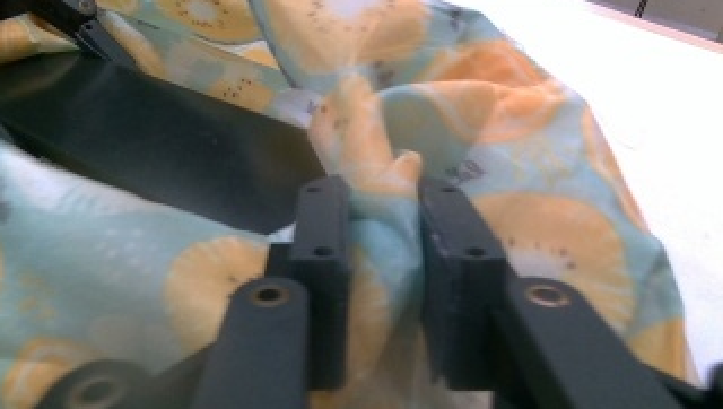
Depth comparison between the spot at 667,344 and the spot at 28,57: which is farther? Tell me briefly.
It would be the spot at 28,57.
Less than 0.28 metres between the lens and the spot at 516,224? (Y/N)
Y.
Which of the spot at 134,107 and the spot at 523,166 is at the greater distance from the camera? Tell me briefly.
It's the spot at 134,107.
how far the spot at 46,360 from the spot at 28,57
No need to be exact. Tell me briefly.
I get 0.16 metres.
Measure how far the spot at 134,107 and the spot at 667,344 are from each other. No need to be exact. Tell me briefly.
Looks like 0.18 metres.
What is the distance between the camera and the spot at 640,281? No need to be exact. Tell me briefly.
Its depth is about 0.11 metres.
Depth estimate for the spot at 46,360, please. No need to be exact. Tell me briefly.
I'd estimate 0.08 metres.
